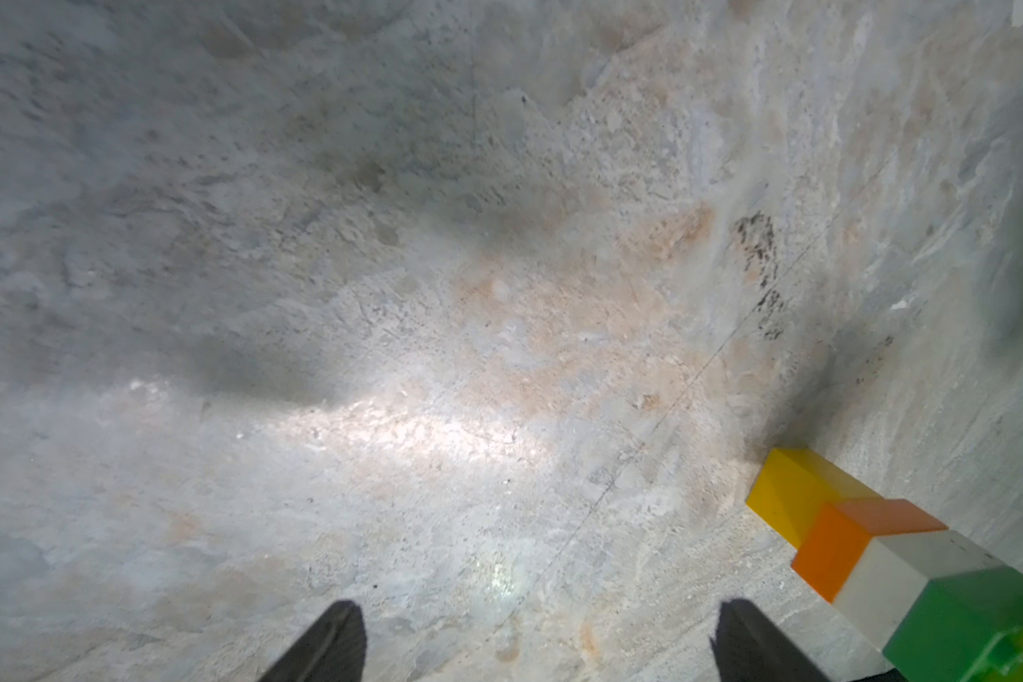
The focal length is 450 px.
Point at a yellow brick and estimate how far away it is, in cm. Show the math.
Pixel: (799, 482)
Edges: (783, 537), (832, 463)
Span in the image = sqrt((832 - 783)**2 + (537 - 463)**2) = 89 px
Physical span ~ 4.1 cm
Distance from the camera = focal length * physical span / span in the image = 450 * 4.1 / 89 = 20.7 cm
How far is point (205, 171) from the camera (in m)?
0.10
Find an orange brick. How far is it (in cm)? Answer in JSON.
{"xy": [849, 521], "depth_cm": 17.4}
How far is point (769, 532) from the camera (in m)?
0.25
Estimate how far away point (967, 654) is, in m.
0.14
